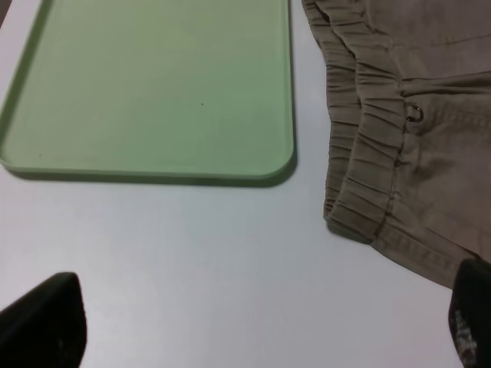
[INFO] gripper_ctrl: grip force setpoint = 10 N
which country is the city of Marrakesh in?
Marrakesh is in Morocco.
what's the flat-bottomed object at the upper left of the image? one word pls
Tray
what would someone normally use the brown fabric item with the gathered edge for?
It's a piece of clothing, so it's normally worn on the body.
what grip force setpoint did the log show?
10 N
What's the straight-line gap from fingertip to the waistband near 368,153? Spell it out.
Twenty-nine centimetres.
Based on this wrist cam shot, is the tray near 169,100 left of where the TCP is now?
Yes.
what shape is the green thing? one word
Rectangular
